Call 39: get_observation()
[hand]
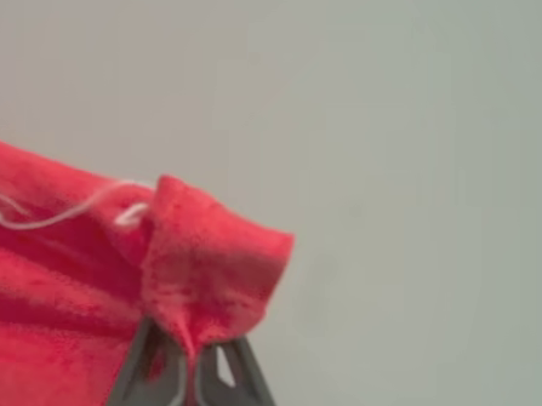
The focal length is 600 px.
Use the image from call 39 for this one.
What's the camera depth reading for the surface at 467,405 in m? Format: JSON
{"value_m": 0.254}
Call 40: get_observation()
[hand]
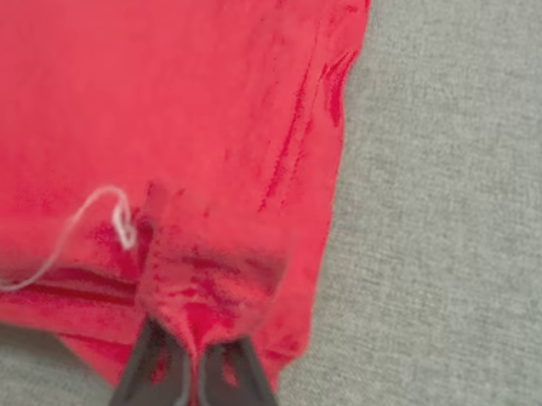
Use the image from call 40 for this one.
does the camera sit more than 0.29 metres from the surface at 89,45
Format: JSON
{"value": false}
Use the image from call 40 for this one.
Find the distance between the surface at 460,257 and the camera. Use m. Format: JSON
{"value_m": 0.163}
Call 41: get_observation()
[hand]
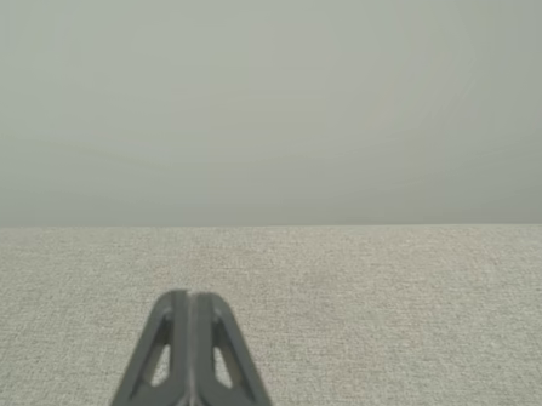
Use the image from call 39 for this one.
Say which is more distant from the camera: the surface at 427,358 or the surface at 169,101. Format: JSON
{"value": "surface at 427,358"}
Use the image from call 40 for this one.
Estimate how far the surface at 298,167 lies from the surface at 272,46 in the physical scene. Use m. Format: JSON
{"value_m": 0.045}
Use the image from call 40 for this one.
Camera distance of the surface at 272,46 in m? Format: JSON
{"value_m": 0.183}
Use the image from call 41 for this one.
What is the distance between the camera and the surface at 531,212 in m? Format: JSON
{"value_m": 0.684}
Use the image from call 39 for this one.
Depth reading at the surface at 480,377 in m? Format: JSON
{"value_m": 0.249}
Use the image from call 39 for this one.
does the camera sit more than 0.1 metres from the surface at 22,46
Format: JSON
{"value": true}
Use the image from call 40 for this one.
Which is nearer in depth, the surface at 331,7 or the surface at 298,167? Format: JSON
{"value": "surface at 298,167"}
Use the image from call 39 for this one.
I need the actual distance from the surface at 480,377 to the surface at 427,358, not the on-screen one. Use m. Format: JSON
{"value_m": 0.023}
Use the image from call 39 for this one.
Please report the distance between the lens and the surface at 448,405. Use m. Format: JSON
{"value_m": 0.254}
